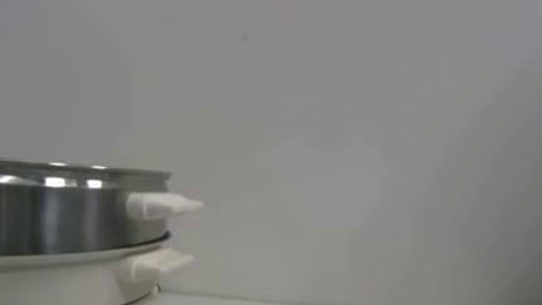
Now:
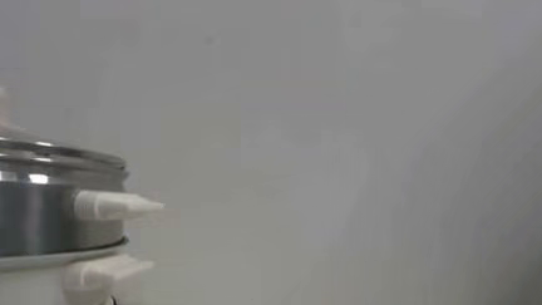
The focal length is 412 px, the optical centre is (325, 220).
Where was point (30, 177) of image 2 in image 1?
[88, 183]
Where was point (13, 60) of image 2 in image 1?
[63, 60]
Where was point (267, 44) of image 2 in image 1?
[299, 41]
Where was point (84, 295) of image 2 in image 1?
[135, 285]
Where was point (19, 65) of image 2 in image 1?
[69, 65]
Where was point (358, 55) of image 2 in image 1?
[388, 51]
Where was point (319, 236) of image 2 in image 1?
[347, 228]
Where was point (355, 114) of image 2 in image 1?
[384, 109]
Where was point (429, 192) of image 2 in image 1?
[457, 187]
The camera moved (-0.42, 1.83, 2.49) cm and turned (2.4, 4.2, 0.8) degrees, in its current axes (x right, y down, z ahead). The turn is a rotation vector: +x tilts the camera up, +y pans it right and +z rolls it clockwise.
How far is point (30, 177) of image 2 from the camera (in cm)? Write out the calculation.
Match in image 1: (88, 183)
Lens distortion: small
Without the rotation = (88, 183) rotated by (-2.4, -4.2, -0.8) degrees = (46, 203)
Shift in y = 203 - 177 = 26 px
Pixels from centre = 203 - 220 = -17 px
Depth = (focal length * move down - pixels from centre * move ahead) / shift = (412 * 1.83 - (-17) * 2.49) / 26 = (753.96 - (-42.33)) / 26 = 796.29 / 26 = 30.6 cm
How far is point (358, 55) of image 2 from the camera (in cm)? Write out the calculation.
Match in image 1: (388, 51)
Lens distortion: small
Without the rotation = (388, 51) rotated by (-2.4, -4.2, -0.8) degrees = (354, 71)
Shift in y = 71 - 55 = 16 px
Pixels from centre = 71 - 220 = -149 px
Depth = (focal length * move down - pixels from centre * move ahead) / shift = (412 * 1.83 - (-149) * 2.49) / 16 = (753.96 - (-371.01)) / 16 = 1124.97 / 16 = 70.3 cm
